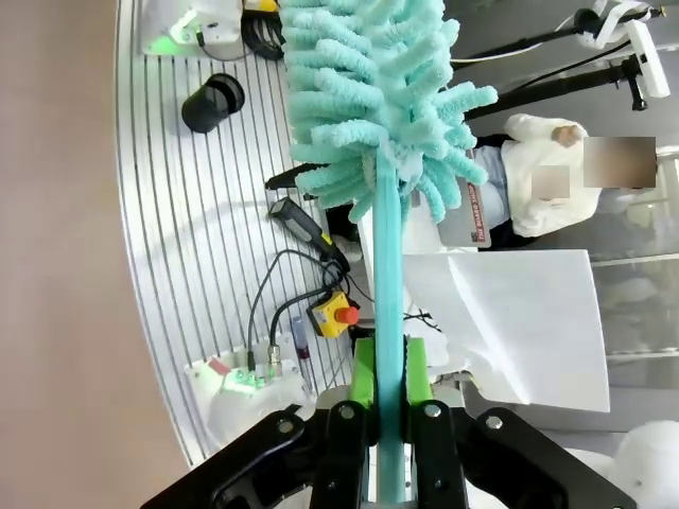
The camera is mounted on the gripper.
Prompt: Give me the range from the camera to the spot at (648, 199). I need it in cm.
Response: About 170.3 centimetres.

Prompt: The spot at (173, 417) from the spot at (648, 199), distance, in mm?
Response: ~2441 millimetres

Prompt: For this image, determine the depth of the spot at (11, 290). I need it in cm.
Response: About 32.3 centimetres from the camera.

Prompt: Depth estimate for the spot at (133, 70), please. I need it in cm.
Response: Looks like 57.5 centimetres.

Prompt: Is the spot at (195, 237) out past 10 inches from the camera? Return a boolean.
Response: true

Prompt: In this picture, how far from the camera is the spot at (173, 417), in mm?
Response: Roughly 586 millimetres.

